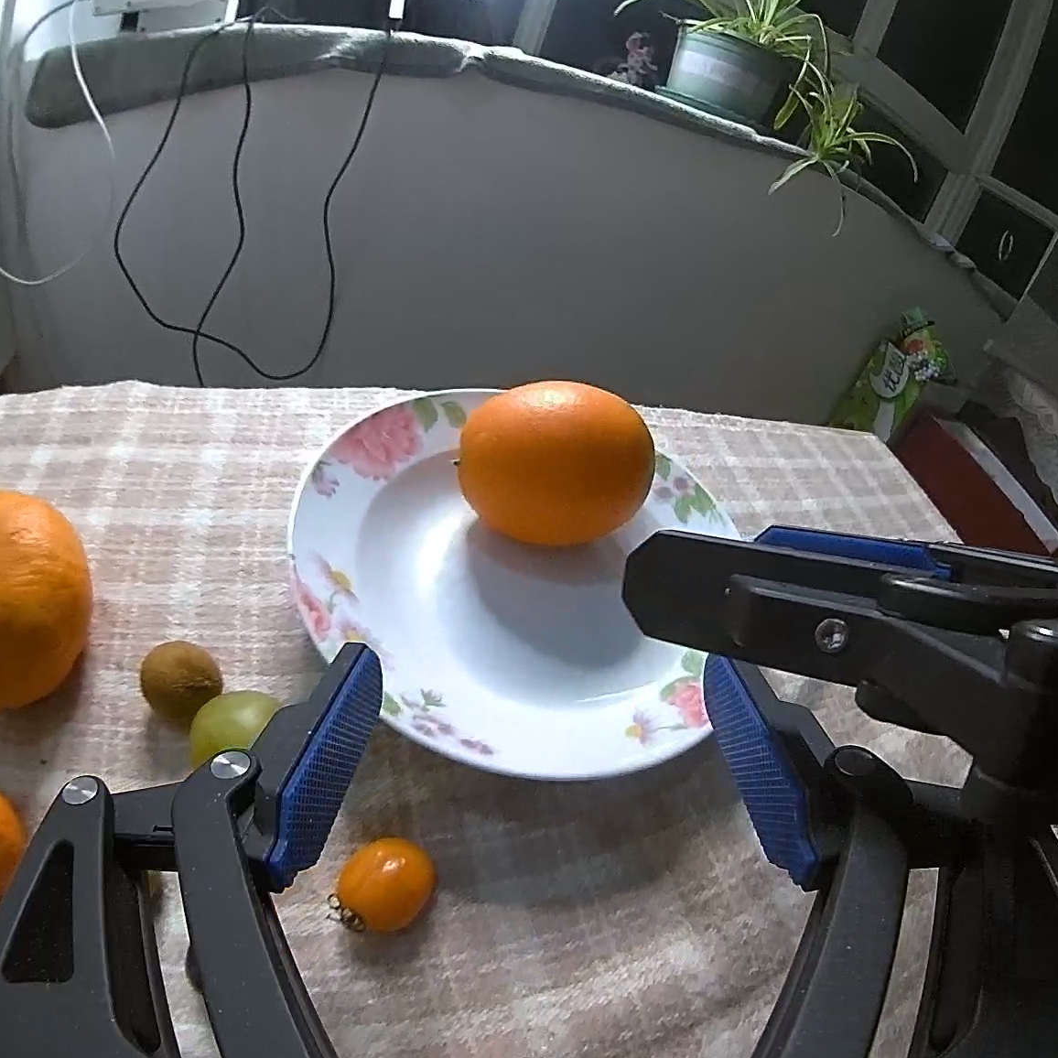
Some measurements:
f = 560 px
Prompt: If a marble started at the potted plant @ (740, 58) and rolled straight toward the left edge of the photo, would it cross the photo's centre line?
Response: yes

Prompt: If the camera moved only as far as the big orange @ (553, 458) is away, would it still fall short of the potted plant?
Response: yes

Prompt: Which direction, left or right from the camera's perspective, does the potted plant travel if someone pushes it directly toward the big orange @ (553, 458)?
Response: left

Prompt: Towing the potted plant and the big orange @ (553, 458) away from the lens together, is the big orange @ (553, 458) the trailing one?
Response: yes

